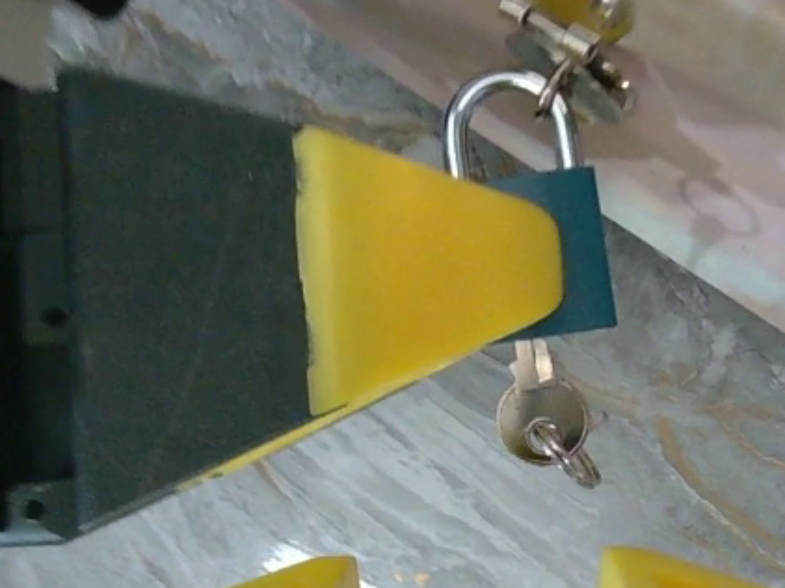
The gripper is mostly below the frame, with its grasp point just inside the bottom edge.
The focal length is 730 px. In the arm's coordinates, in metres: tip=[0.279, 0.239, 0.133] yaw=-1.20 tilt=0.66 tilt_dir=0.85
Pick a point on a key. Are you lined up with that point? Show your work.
Key: pixel (540, 408)
Where the gripper would land if lowered straight down: (619, 487)
Offset right in the image ≈ 0.003 m
Offset up in the image ≈ 0.022 m
Image right, in the arm's axes = (cos(yaw), sin(yaw)) = (cos(-1.20), sin(-1.20)) = (0.362, -0.932)
Image up, in the arm's axes = (-sin(yaw), cos(yaw)) = (0.932, 0.362)
Move = offset right · image right + offset up · image up = 0.003 · (0.362, -0.932) + 0.022 · (0.932, 0.362) = (0.022, 0.005) m
Target = tip + move = (0.279, 0.239) + (0.022, 0.005) = (0.301, 0.244) m
Length of the move = √(0.022² + 0.005²) = 0.023 m
Lined up (within 0.02 m)? 0.023 ≥ 0.02, so no
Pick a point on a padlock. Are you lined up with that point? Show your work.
Padlock: pixel (566, 190)
Where the gripper would land if lowered straight down: (619, 487)
Offset right in the image ≈ 0.012 m, ignoring height (the point only appears left of the landing spot because of the viewpoint)
Offset up in the image ≈ 0.055 m
Image right, in the arm's axes = (cos(yaw), sin(yaw)) = (cos(-1.20), sin(-1.20)) = (0.362, -0.932)
Image up, in the arm's axes = (-sin(yaw), cos(yaw)) = (0.932, 0.362)
Move = offset right · image right + offset up · image up = 0.012 · (0.362, -0.932) + 0.055 · (0.932, 0.362) = (0.056, 0.009) m
Target = tip + move = (0.279, 0.239) + (0.056, 0.009) = (0.335, 0.248) m
Length of the move = √(0.056² + 0.009²) = 0.057 m
Lined up (within 0.02 m)? 0.057 ≥ 0.02, so no
